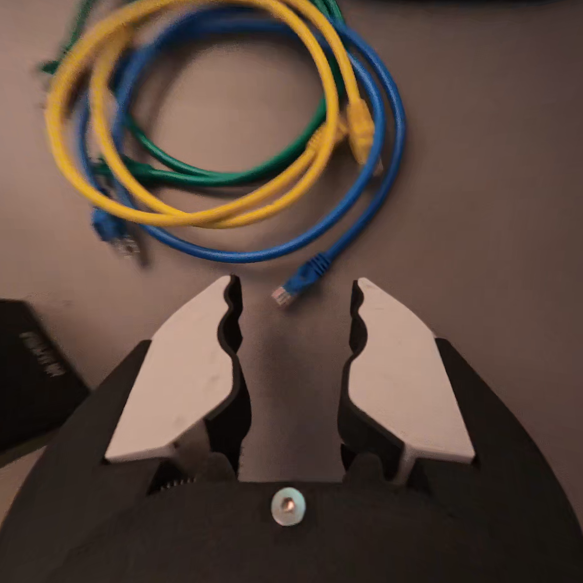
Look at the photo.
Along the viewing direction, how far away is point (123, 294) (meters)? Somewhere near 0.182 meters.
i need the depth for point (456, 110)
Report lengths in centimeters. 18.0 centimeters from the camera.
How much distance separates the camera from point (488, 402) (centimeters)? About 7.0 centimeters from the camera.
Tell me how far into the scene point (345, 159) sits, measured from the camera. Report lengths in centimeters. Close to 18.2 centimeters.
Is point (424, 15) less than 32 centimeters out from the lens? yes
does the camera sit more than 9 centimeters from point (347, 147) yes
